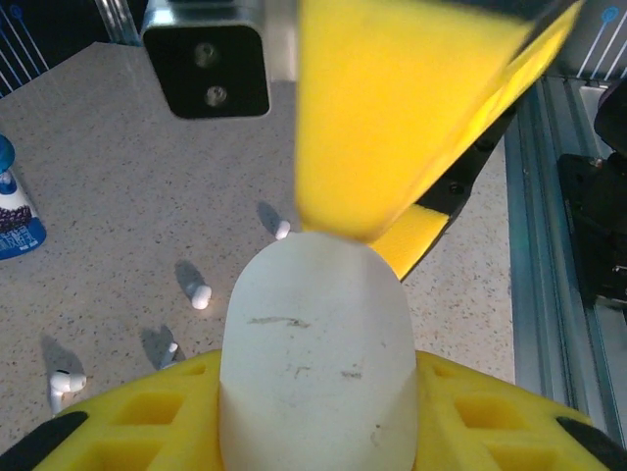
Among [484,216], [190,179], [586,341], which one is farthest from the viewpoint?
[190,179]

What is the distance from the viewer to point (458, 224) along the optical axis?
1.219 ft

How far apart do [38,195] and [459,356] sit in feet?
1.474

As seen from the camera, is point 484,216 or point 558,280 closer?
point 558,280

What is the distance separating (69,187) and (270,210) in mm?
231

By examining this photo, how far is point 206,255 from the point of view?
352 mm

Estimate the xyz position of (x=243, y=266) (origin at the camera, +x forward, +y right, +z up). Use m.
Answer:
(0.343, -0.063, -0.028)

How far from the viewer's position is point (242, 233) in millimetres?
370

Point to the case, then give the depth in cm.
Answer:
[313, 353], 7.2 cm

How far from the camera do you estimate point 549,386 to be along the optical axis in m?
0.268

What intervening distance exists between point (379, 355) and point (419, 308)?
25.0cm

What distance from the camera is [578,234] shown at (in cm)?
35.0

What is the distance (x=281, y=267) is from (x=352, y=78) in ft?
0.137

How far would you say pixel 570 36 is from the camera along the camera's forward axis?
52.8 cm

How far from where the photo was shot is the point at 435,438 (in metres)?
0.060

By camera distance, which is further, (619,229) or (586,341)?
(619,229)

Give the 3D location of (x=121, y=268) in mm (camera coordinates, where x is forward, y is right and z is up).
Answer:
(344, -173, -30)

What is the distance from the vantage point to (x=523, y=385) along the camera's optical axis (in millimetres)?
269
